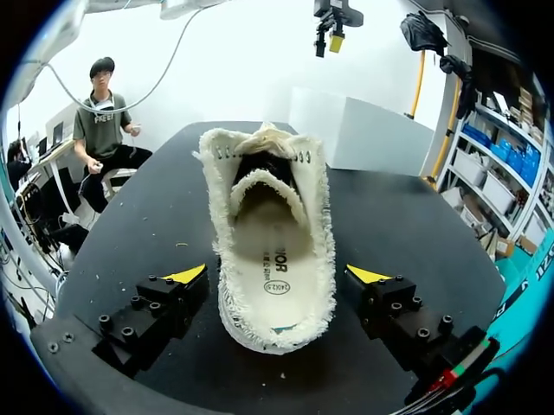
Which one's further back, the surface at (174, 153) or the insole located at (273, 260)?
surface at (174, 153)
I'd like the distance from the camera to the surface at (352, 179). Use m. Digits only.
0.313
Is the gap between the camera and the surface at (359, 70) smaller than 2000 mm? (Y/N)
Y
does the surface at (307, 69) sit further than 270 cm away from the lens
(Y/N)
N
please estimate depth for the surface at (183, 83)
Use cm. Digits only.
107.9
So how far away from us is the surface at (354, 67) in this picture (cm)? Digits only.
115.1
